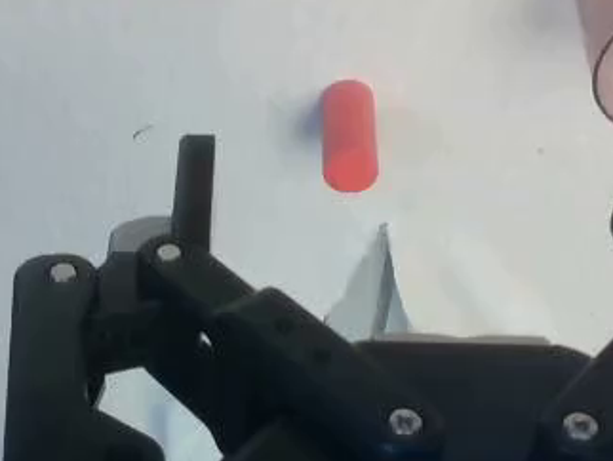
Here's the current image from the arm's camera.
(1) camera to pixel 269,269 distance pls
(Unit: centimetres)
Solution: 72.7 centimetres.
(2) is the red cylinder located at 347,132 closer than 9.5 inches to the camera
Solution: Nope.
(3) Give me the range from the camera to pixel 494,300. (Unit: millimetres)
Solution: 742 millimetres.
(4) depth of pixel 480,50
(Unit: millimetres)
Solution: 618 millimetres.
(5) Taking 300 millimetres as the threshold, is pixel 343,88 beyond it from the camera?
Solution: Yep.
